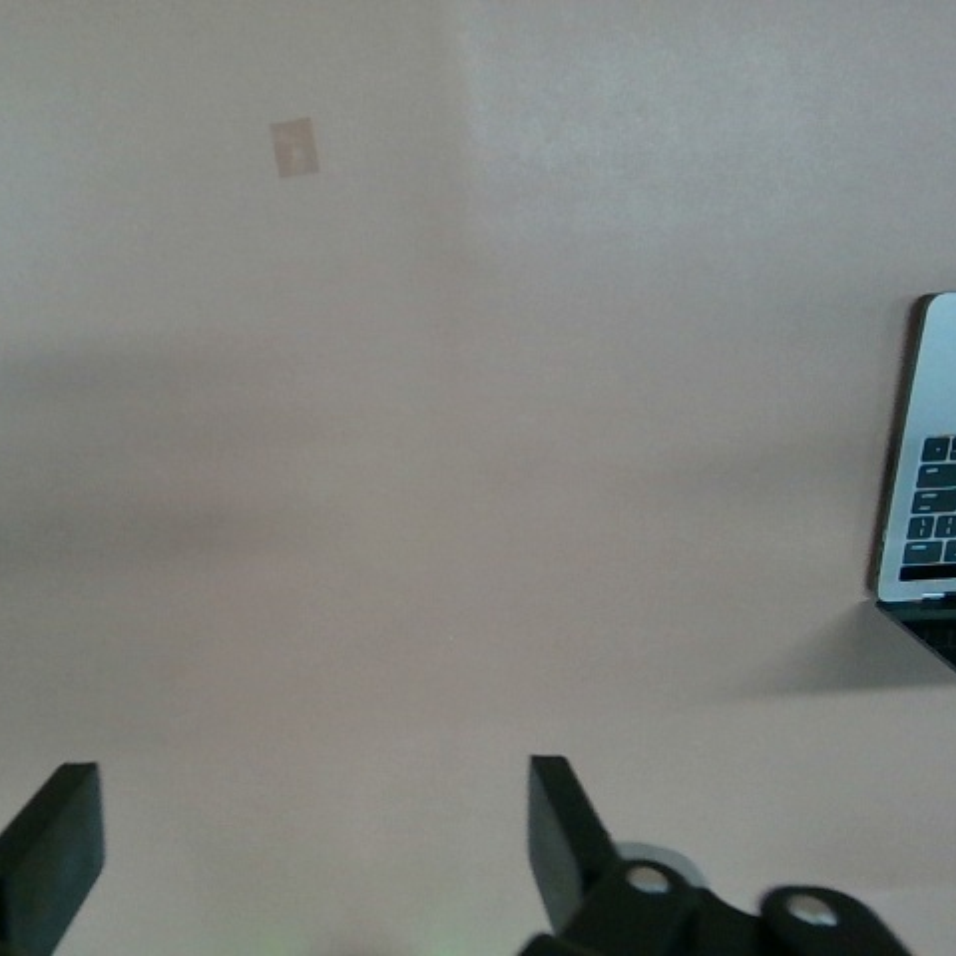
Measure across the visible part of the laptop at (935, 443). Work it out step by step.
Physical span ~ 22.3 cm
Endpoints: (935, 295), (935, 652)
Apparent span = 652 - 295 = 357 px
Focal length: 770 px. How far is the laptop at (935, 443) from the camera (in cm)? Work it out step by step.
Depth = focal length * physical span / apparent span = 770 * 22.3 / 357 = 48.1 cm
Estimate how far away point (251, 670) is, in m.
0.544
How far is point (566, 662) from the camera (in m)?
0.548
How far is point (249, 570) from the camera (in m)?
0.521
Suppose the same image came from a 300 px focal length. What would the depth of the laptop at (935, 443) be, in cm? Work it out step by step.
Depth = focal length * physical span / apparent span = 300 * 22.3 / 357 = 18.7 cm
